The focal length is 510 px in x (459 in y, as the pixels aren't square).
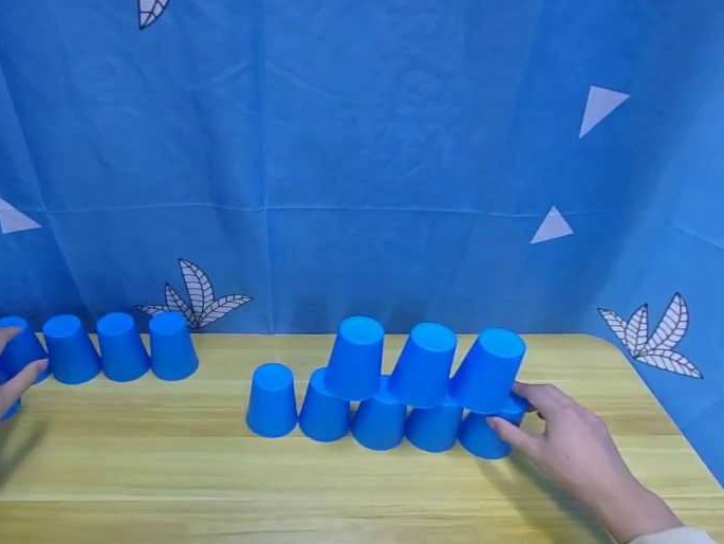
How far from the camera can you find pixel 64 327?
22.13 inches

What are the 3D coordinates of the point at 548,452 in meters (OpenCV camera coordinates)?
(0.170, 0.186, 0.492)

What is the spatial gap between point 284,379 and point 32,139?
0.375 metres

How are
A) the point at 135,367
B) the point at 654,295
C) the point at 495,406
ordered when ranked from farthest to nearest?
the point at 654,295 > the point at 135,367 > the point at 495,406

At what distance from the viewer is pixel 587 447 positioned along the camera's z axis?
479mm

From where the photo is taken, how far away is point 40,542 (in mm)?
431

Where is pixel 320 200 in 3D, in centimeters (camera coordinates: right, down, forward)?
(-4.8, -8.9, 58.7)

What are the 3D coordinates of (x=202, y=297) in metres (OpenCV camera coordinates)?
(-0.210, 0.037, 0.655)

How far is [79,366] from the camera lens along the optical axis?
579 mm

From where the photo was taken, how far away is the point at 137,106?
484 mm

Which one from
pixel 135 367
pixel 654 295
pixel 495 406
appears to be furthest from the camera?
pixel 654 295

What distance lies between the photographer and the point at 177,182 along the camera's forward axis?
0.551 metres

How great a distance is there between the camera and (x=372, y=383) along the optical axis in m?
0.533

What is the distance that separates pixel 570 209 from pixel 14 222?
639 mm

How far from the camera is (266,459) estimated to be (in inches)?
21.36

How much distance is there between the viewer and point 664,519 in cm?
44.0

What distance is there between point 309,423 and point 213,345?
0.678 ft

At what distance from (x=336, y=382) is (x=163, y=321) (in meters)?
0.226

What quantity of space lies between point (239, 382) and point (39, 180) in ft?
1.138

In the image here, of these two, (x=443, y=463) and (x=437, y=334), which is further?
(x=443, y=463)

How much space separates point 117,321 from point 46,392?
136mm

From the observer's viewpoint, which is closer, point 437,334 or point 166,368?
point 437,334
